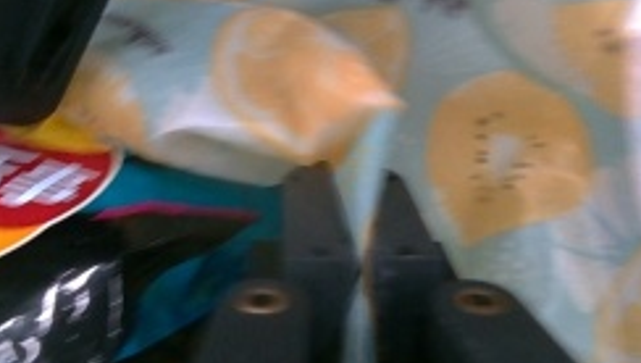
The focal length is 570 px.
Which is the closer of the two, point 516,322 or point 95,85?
Point 516,322.
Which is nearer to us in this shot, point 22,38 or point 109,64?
Point 22,38.
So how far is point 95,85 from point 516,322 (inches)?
4 in.
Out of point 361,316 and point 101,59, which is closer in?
Point 361,316.
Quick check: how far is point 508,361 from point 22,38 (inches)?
3 in.
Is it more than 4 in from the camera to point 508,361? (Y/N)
N.
